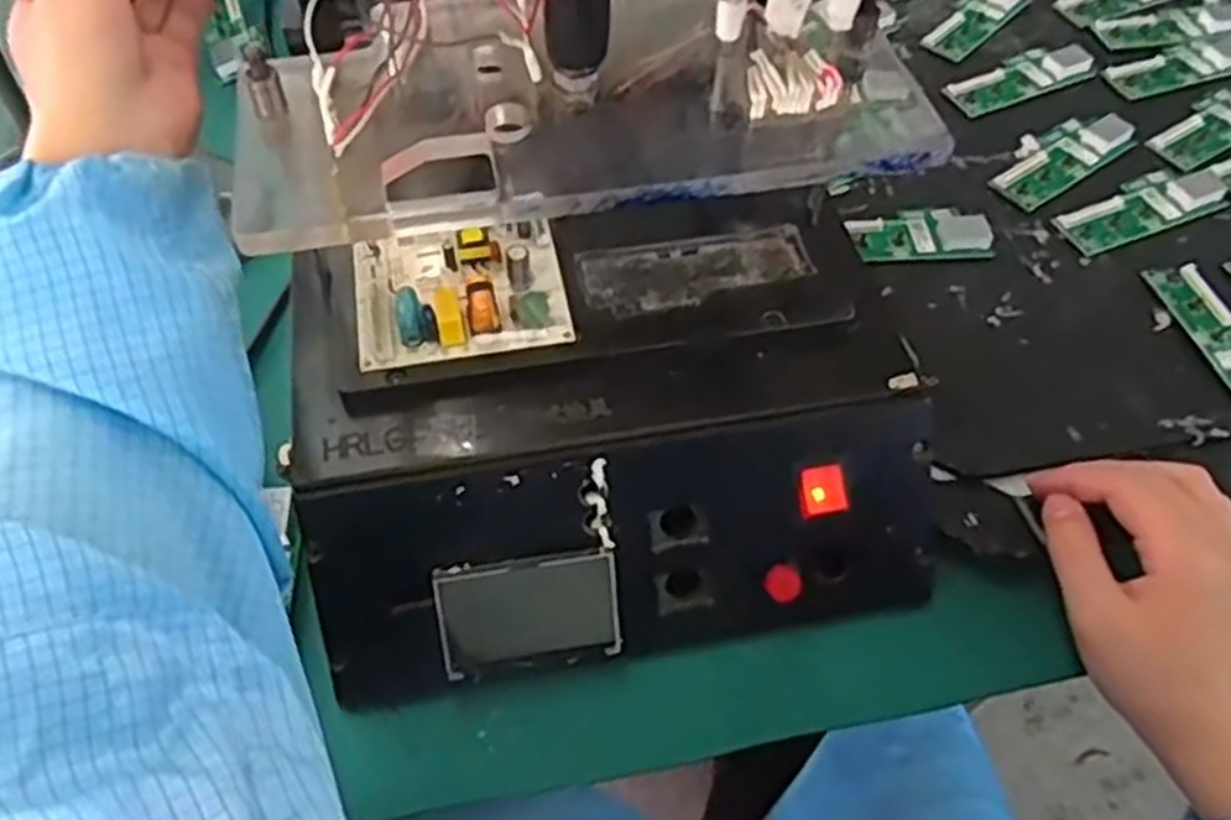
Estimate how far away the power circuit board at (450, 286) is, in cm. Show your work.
Endpoints: (355, 307), (562, 274)
Actual size ≈ 9.0 cm
Size in the image = sqrt((562 - 355)^2 + (307 - 274)^2) = 210 px
Focal length ≈ 960 px
Depth = focal length * actual size / size in the image = 960 * 9.0 / 210 = 41.1 cm
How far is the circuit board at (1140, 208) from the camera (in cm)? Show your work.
Endpoints: (1061, 237), (1221, 179)
Actual size ≈ 9.8 cm
Size in the image = sqrt((1221 - 1061)^2 + (237 - 179)^2) = 170 px
Depth = focal length * actual size / size in the image = 960 * 9.8 / 170 = 55.3 cm
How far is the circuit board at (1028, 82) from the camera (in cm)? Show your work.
Endpoints: (950, 102), (1089, 53)
Actual size ≈ 9.6 cm
Size in the image = sqrt((1089 - 950)^2 + (102 - 53)^2) = 147 px
Depth = focal length * actual size / size in the image = 960 * 9.6 / 147 = 62.7 cm
